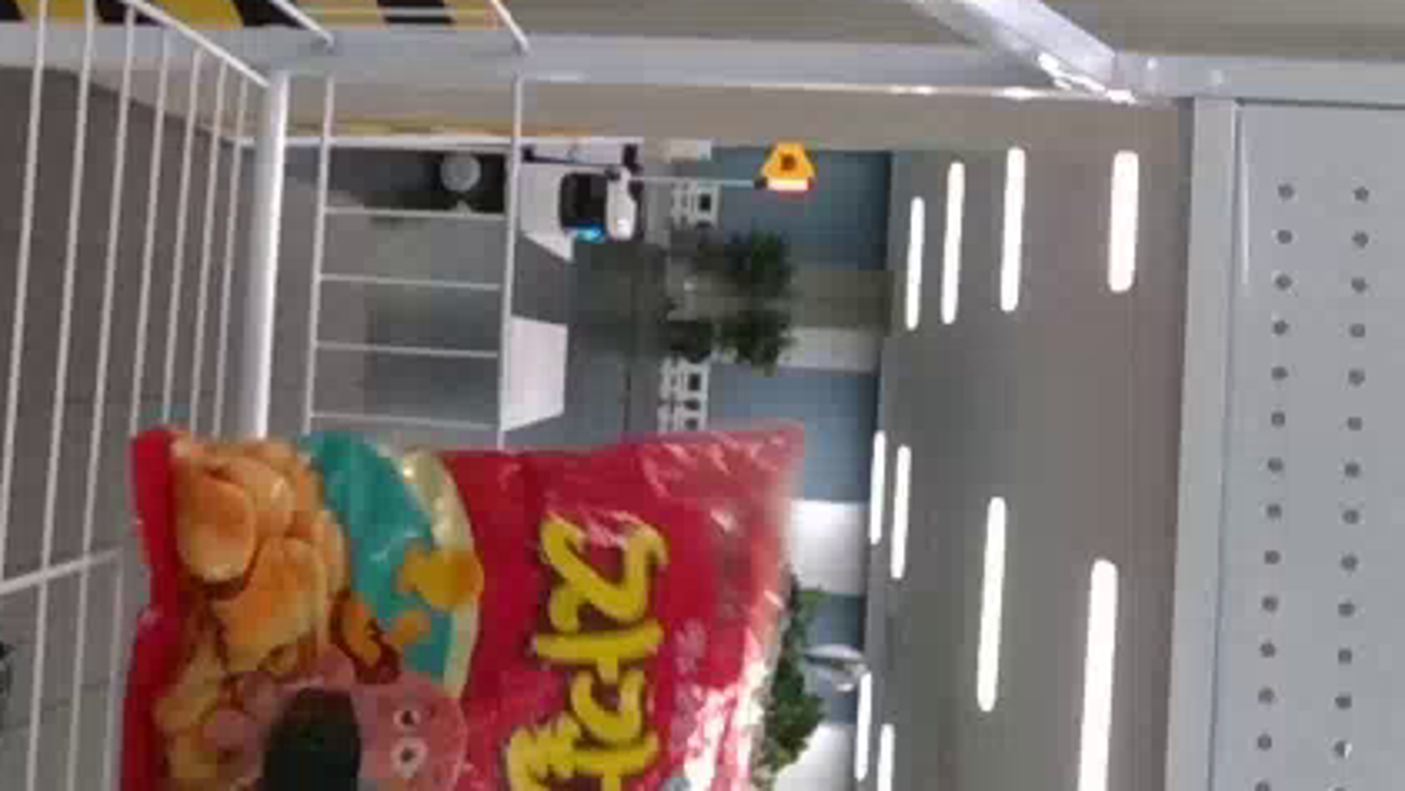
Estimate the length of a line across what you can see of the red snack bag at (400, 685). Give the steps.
Real size ≈ 19.4 cm
Edge pixels: (131, 685), (762, 685)
Size in the image = 762 - 131 = 631 px
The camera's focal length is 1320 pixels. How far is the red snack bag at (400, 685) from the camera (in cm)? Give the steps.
Distance = focal length × real size / size in the image = 1320 × 19.4 / 631 = 40.6 cm
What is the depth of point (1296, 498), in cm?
45.5
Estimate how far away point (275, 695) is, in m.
0.392
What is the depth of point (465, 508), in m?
0.418
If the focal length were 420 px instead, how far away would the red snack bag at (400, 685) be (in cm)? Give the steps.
Distance = focal length × real size / size in the image = 420 × 19.4 / 631 = 12.9 cm
